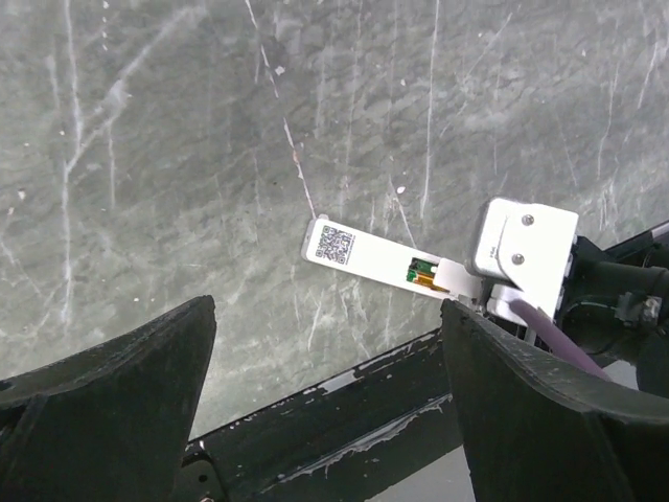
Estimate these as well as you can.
Could you check if pixel column 304, row 218 is closer to the camera than 80 cm? Answer in JSON.
Answer:
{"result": true}
Next, the distance between pixel column 405, row 240 and pixel column 304, row 218. In cm, please. Round it. Answer in JSON.
Answer:
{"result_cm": 10}
For the log: distance between pixel column 49, row 114 and pixel column 438, row 377? In cm, please. Round it. Answer in JSON.
Answer:
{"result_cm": 38}
please estimate depth for pixel column 450, row 88
In cm, please. Round it. Answer in JSON.
Answer:
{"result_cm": 42}
